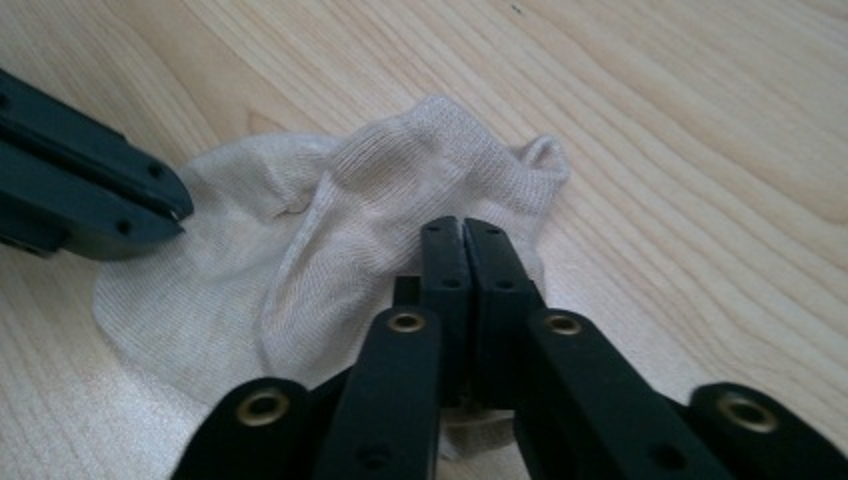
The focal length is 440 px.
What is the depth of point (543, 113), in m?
0.15
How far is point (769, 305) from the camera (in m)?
0.12
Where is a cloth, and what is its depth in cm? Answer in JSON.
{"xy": [251, 303], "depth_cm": 8.9}
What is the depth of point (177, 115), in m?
0.13
